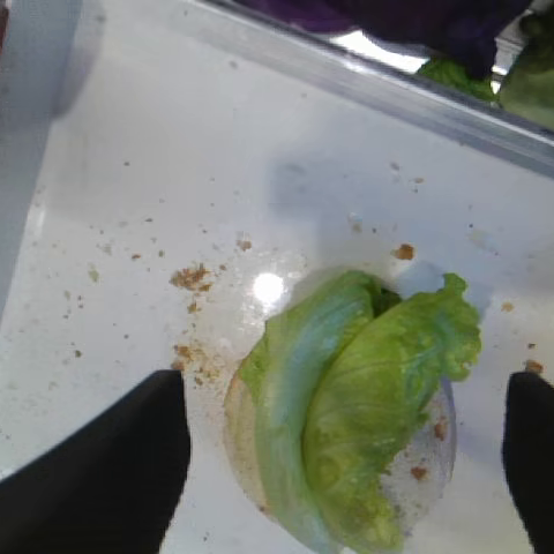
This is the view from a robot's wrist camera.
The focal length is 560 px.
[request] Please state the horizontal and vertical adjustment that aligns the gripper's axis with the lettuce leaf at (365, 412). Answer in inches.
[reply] The sideways and vertical offset from the gripper's axis to the lettuce leaf at (365, 412) is 0.3 inches to the right and 1.6 inches down.
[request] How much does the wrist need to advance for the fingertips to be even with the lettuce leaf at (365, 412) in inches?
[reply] The approach depth from the fingertips to the lettuce leaf at (365, 412) is about 2.1 inches.
